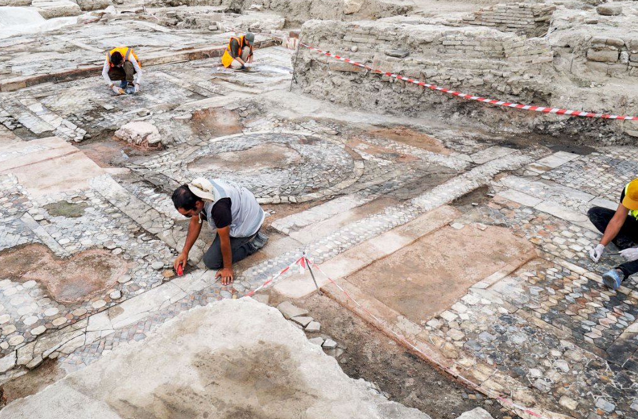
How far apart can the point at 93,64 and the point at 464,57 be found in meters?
8.29

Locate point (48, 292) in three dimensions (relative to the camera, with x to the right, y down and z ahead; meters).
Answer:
(-2.33, 0.72, 3.96)

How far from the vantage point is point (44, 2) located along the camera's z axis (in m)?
17.7

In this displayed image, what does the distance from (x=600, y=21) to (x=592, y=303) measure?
7.05 meters

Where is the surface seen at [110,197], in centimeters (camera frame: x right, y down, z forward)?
(-247, -15, 547)

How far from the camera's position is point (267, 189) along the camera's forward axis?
229 inches

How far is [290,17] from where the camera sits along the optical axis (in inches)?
643

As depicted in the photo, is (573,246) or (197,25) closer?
(573,246)

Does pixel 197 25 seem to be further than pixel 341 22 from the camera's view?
Yes

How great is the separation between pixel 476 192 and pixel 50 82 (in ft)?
29.4

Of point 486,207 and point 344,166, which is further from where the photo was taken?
point 344,166

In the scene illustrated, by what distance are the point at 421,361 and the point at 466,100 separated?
5.50m

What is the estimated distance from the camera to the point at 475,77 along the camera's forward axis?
7651mm

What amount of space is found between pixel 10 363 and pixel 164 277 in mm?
1309

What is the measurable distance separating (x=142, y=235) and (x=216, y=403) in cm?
257

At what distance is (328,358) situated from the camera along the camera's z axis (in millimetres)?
3082

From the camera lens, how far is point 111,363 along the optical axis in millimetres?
2940

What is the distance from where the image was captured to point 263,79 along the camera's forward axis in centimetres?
1056

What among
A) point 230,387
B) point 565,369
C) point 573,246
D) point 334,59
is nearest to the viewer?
point 230,387

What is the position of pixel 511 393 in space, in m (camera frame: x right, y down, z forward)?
(1.26, 1.21, 3.19)

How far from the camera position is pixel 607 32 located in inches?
320

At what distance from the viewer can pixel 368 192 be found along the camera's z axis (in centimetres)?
575

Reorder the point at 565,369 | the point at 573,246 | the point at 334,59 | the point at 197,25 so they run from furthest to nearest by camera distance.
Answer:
1. the point at 197,25
2. the point at 334,59
3. the point at 573,246
4. the point at 565,369
